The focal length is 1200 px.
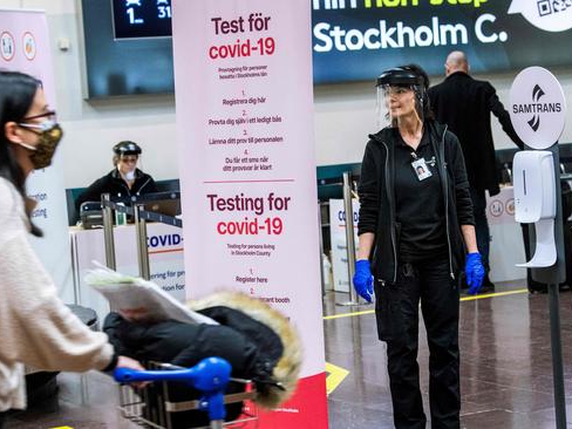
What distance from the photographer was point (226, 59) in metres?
5.64

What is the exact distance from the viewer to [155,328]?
3.35 m

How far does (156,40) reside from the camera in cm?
1297

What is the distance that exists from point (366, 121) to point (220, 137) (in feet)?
28.2

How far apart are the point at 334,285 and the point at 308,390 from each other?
610 centimetres

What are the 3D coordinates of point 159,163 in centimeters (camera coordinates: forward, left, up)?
(1317, 138, 56)

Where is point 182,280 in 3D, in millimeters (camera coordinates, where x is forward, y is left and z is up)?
(10358, 893, -570)

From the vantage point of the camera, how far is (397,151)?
18.8 feet

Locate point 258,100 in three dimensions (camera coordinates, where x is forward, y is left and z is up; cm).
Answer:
(558, 13, 53)

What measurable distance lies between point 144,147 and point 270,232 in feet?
24.9

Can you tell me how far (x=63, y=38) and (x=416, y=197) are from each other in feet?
25.7

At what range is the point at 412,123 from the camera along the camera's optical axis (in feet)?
18.8

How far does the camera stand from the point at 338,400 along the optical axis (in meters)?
7.12

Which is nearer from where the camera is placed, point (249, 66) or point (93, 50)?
point (249, 66)

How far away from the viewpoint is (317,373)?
18.7 ft

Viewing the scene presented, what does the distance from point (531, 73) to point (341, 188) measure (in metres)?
6.65

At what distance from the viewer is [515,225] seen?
38.8ft

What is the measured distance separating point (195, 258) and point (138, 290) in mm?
2665

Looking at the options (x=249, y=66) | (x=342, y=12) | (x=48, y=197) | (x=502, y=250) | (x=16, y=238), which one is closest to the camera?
(x=16, y=238)

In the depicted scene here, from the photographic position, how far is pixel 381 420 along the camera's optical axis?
659 centimetres

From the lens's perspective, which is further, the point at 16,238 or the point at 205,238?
the point at 205,238

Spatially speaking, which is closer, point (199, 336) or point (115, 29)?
point (199, 336)

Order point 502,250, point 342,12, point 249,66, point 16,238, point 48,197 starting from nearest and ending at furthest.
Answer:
point 16,238
point 249,66
point 48,197
point 502,250
point 342,12
